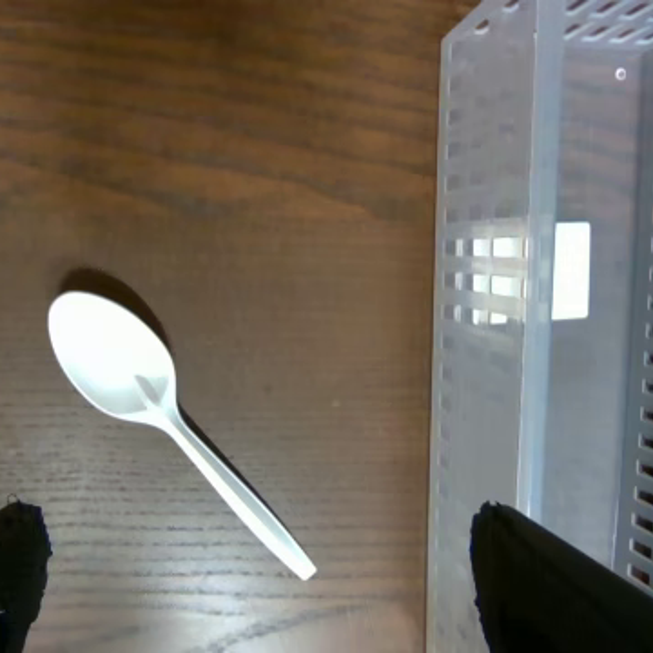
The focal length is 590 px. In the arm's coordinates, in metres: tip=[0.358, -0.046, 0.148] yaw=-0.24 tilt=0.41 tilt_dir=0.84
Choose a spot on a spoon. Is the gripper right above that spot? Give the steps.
Spoon: pixel (113, 354)
Where the gripper would land: (175, 374)
Error right in the picture ~ -0.025 m
Error up in the picture ~ 0.008 m
Picture right, in the arm's axes = (cos(yaw), sin(yaw)) = (cos(-0.24), sin(-0.24)) = (0.971, -0.238)
Picture up, in the arm's axes = (-sin(yaw), cos(yaw)) = (0.238, 0.971)
Move = error right * picture right + error up * picture up = -0.025 * (0.971, -0.238) + 0.008 * (0.238, 0.971) = (-0.022, 0.014) m
Goal = tip + move = (0.358, -0.046) + (-0.022, 0.014) = (0.336, -0.032) m
Distance to move = sqrt((-0.022)**2 + 0.014**2) = 0.026 m
Lined up (within 0.02 m)? 0.026 >= 0.02, so no
